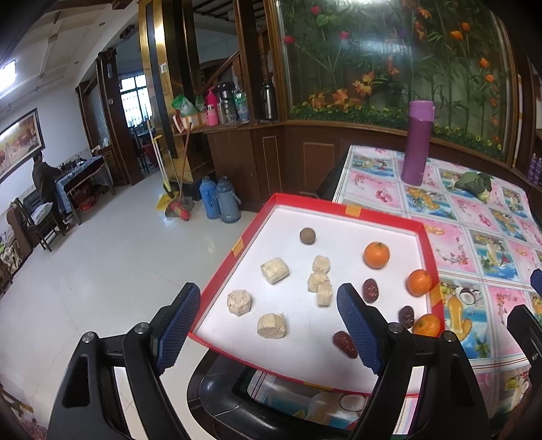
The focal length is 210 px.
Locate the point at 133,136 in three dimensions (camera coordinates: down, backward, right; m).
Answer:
(-1.664, -2.896, -2.417)

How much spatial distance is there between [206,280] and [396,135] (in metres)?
1.529

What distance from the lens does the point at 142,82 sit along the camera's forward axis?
139.22 inches

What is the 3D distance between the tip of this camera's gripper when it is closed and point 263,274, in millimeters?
114

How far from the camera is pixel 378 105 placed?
1.076m

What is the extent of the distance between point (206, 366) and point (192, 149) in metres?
2.023

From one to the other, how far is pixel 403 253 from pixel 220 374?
0.287 metres

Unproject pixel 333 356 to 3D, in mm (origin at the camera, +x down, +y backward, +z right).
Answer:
(123, -168, 63)

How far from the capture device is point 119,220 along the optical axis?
2.023 metres

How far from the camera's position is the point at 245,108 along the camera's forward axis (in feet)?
4.731

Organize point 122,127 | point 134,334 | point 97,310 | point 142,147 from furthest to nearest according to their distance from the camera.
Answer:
point 142,147 > point 122,127 > point 97,310 > point 134,334

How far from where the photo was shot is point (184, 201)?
76.73 inches

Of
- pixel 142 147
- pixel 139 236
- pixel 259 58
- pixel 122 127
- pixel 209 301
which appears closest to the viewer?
pixel 209 301

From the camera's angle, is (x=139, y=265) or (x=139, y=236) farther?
(x=139, y=236)

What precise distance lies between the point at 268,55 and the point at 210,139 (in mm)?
825

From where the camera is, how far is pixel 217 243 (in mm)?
1533

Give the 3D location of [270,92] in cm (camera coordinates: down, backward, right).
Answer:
(-102.8, -132.8, 1.6)

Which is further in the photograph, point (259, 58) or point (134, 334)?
point (259, 58)

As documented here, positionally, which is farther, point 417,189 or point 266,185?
point 266,185

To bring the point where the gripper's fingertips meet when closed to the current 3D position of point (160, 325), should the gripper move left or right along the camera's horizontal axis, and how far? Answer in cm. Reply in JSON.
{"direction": "left", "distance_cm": 4.4}

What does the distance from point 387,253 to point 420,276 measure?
0.175 ft

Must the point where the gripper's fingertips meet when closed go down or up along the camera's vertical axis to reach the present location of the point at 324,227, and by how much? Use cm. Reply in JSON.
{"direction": "up", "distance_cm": 3.8}

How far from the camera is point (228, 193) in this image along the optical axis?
62.12 inches

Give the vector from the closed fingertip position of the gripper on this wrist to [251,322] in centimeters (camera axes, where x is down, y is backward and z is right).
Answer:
(6.4, -7.4, -1.8)

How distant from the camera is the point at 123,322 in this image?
99.8 cm

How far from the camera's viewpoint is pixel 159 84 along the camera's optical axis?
143.8cm

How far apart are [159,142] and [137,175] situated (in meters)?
1.607
